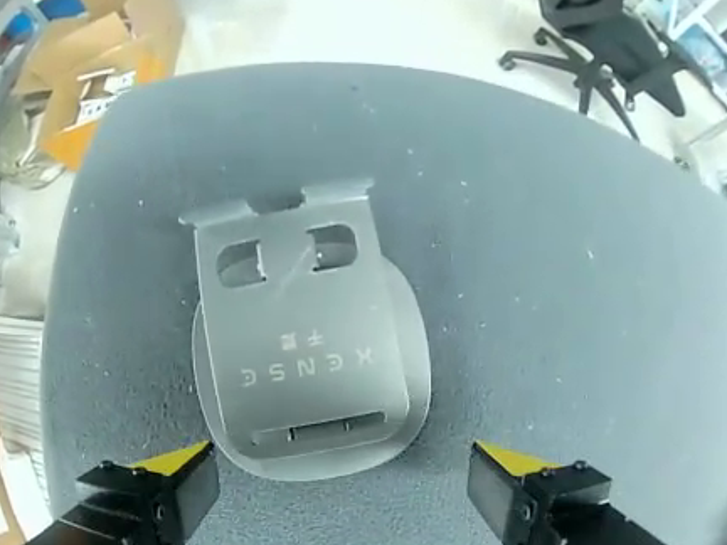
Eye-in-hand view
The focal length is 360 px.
The distance from the camera to the grey metal phone stand at x=307, y=352 is 4.1 inches.
Along the camera's viewing axis, the point at x=256, y=421 is 3.8 inches out.
The depth of the point at x=460, y=537 is 4.4 inches.
The offset in depth of the point at x=204, y=81 relative to the point at x=360, y=418 is 1.8 inches.
From where the picture was taken, the point at x=243, y=296 is about 4.2 inches away.
